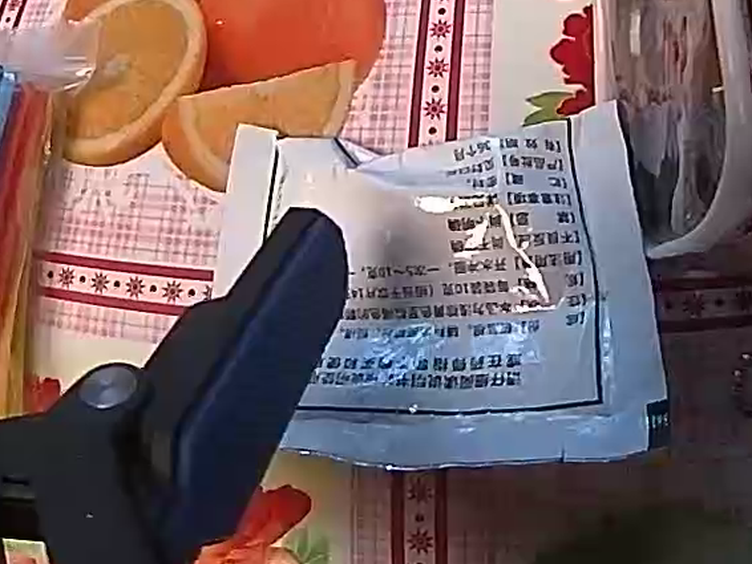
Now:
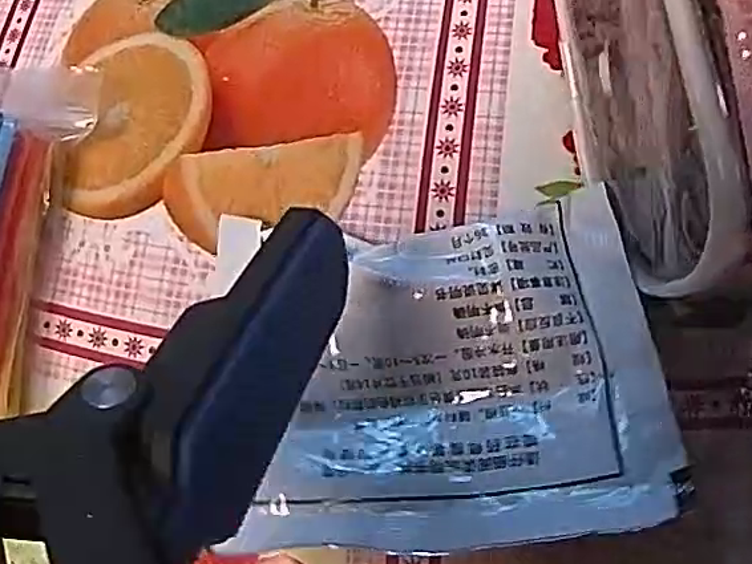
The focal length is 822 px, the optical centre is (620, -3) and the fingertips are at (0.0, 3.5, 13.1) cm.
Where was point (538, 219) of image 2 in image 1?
[543, 136]
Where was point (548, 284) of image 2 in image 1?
[546, 200]
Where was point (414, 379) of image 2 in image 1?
[406, 291]
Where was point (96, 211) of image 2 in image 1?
[96, 159]
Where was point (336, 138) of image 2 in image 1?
[329, 68]
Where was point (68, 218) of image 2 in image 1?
[69, 168]
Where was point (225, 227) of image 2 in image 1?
[230, 158]
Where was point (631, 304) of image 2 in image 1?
[630, 225]
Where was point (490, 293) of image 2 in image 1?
[487, 207]
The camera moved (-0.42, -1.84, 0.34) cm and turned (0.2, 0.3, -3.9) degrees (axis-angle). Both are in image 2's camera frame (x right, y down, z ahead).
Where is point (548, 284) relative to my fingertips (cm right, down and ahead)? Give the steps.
In image 1: (546, 200)
Lens distortion: too large to triangulate
Depth ≈ 13.8 cm
Right of the camera ≈ -1.3 cm
Down from the camera ≈ 5.1 cm
Offset = (right, down, depth) − fingertips = (-1.3, 5.1, 13.8) − (0.0, 3.5, 13.1) = (-1.3, 1.6, 0.7) cm
Between the fingers? maybe
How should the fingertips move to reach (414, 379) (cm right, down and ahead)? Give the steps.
In image 1: (406, 291)
Lens distortion: too large to triangulate
Depth ≈ 12.8 cm
Right of the camera ≈ -3.6 cm
Down from the camera ≈ 6.6 cm
Offset = (right, down, depth) − fingertips = (-3.6, 6.6, 12.8) − (0.0, 3.5, 13.1) = (-3.6, 3.1, -0.3) cm
Between the fingers? no
